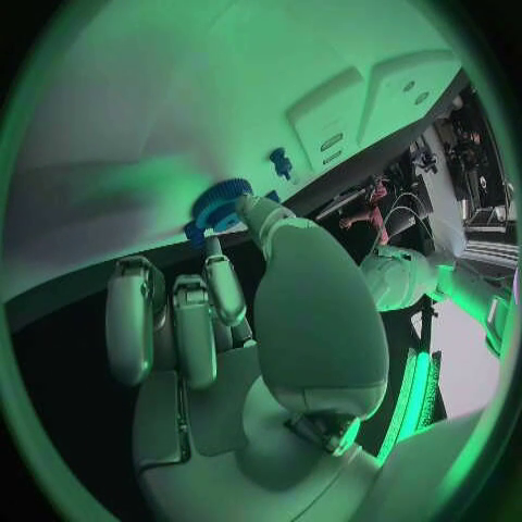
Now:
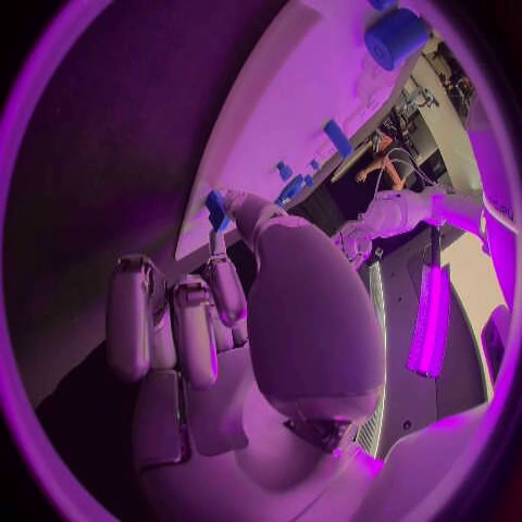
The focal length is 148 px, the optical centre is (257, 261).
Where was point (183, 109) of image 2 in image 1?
out of view
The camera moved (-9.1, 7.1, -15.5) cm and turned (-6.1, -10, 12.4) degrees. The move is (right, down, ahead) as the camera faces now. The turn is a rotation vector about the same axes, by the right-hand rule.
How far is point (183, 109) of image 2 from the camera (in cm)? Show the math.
Match in image 1: out of view, so can't triangulate
Depth by eye: about 4.9 cm
